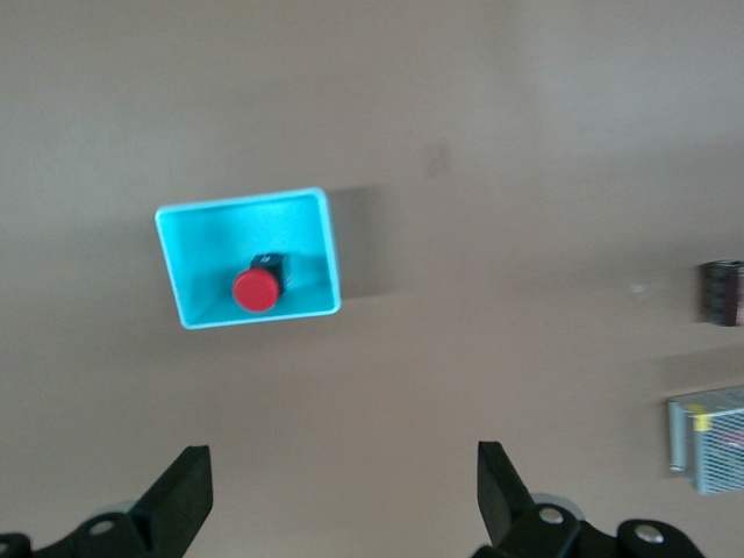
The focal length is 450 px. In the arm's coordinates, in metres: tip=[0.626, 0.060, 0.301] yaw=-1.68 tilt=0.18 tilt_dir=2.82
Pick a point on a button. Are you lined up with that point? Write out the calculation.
Button: pixel (256, 290)
Where the gripper would land: (376, 266)
Offset right in the picture ≈ -0.101 m
Offset up in the picture ≈ -0.002 m
Picture right, in the arm's axes = (cos(yaw), sin(yaw)) = (cos(-1.68), sin(-1.68)) = (-0.109, -0.994)
Picture up, in the arm's axes = (-sin(yaw), cos(yaw)) = (0.994, -0.109)
Move = offset right × picture right + offset up × picture up = -0.101 × (-0.109, -0.994) + (-0.002) × (0.994, -0.109) = (0.009, 0.101) m
Target = tip + move = (0.626, 0.060) + (0.009, 0.101) = (0.635, 0.161) m
Distance to move = √(0.009² + 0.101²) = 0.101 m
Lined up (within 0.02 m)? 0.101 ≥ 0.02, so no
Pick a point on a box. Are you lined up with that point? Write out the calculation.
Box: pixel (192, 250)
Where the gripper would land: (376, 266)
Offset right in the picture ≈ -0.173 m
Offset up in the picture ≈ 0.025 m
Picture right, in the arm's axes = (cos(yaw), sin(yaw)) = (cos(-1.68), sin(-1.68)) = (-0.109, -0.994)
Picture up, in the arm's axes = (-sin(yaw), cos(yaw)) = (0.994, -0.109)
Move = offset right × picture right + offset up × picture up = -0.173 × (-0.109, -0.994) + 0.025 × (0.994, -0.109) = (0.044, 0.169) m
Target = tip + move = (0.626, 0.060) + (0.044, 0.169) = (0.670, 0.229) m
Distance to move = √(0.044² + 0.169²) = 0.175 m
Lined up (within 0.02 m)? 0.175 ≥ 0.02, so no
